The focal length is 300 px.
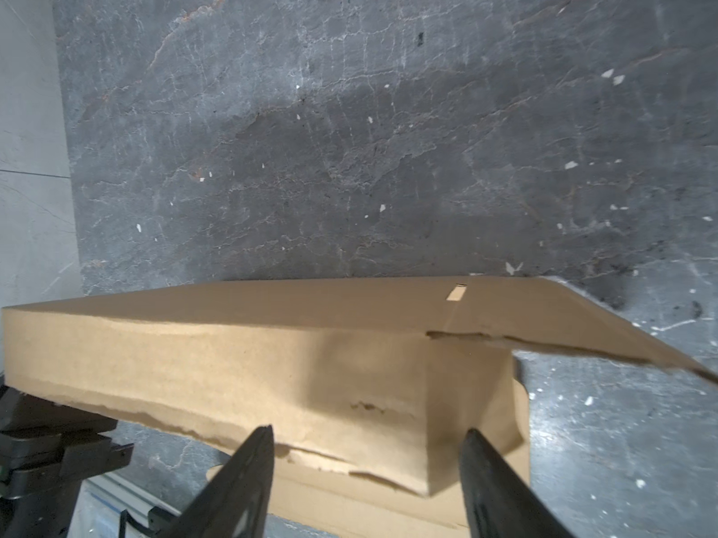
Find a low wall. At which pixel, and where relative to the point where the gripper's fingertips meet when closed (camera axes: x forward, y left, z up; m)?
(234, 364), offset (0.024, 0.049, 0.016)

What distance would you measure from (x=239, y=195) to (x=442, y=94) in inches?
8.58

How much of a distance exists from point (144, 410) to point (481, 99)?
271 millimetres

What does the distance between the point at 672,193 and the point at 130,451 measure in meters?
0.407

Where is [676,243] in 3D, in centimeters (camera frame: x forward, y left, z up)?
(18.5, -20.0, 1.5)

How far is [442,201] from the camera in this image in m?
0.240

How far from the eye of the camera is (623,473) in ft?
0.696

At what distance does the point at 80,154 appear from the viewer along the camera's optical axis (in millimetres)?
429

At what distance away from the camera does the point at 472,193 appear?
23.0cm

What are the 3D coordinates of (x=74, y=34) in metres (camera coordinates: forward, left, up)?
(0.401, 0.367, 0.286)

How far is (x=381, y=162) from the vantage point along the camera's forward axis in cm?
25.6

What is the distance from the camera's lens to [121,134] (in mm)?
387

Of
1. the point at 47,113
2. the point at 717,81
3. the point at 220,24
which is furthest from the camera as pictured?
the point at 47,113

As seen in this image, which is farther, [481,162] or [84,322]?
[481,162]

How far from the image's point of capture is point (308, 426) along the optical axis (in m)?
0.106

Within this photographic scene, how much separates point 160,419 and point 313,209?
0.196 meters

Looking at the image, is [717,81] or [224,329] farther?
[717,81]

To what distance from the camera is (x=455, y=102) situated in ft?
0.745
